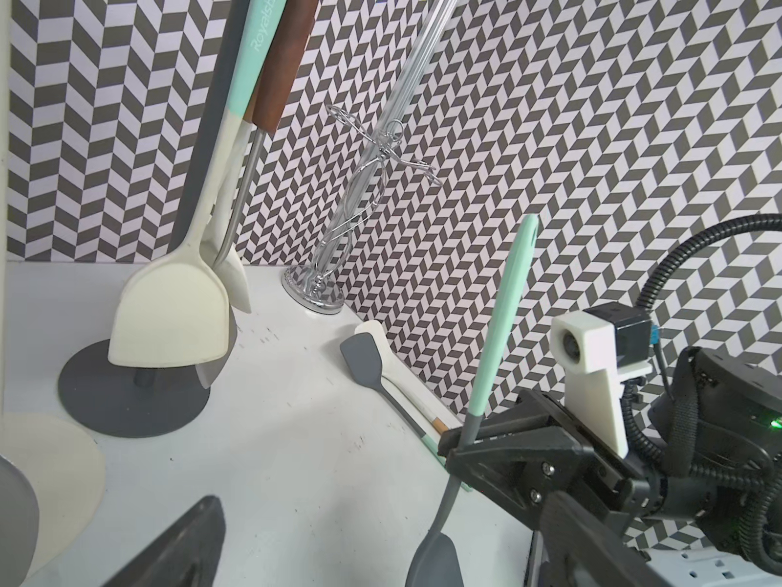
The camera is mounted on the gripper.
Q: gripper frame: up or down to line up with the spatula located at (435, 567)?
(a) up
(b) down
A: b
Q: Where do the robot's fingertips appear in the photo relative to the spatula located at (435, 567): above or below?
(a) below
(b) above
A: b
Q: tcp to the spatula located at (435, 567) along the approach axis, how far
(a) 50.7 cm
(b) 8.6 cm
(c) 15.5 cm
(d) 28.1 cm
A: b
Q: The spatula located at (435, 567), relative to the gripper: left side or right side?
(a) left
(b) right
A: b
